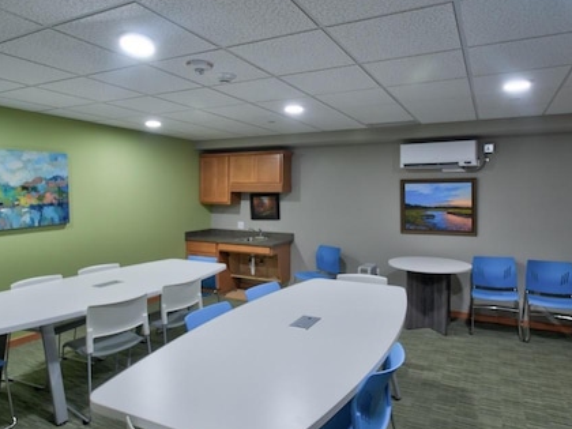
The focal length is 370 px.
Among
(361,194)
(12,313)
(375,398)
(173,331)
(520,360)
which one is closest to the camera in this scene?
(375,398)

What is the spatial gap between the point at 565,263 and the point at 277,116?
3691 millimetres

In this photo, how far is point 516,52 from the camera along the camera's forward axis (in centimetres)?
220

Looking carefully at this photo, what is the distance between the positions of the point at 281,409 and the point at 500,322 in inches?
170

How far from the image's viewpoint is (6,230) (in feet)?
13.0

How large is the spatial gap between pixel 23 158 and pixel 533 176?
5.84m

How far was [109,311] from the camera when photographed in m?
2.78

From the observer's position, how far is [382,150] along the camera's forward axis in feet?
17.4

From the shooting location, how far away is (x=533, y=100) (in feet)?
11.0

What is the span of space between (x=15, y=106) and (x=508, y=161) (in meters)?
5.63

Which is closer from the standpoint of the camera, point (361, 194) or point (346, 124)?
point (346, 124)

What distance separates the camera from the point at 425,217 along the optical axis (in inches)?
199

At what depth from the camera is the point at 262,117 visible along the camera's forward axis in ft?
13.9

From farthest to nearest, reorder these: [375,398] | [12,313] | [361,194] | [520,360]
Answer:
[361,194] > [520,360] > [12,313] > [375,398]

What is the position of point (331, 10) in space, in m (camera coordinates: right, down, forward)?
(0.22, -0.97, 1.71)

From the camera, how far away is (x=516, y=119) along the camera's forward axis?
417cm

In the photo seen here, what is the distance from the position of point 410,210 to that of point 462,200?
2.18ft

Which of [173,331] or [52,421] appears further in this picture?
[173,331]

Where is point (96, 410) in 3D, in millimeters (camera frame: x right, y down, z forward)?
(-718, 738, 1482)

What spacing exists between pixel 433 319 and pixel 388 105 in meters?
2.58

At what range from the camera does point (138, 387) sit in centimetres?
161

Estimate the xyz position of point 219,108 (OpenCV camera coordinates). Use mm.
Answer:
(-664, -1086, 3747)
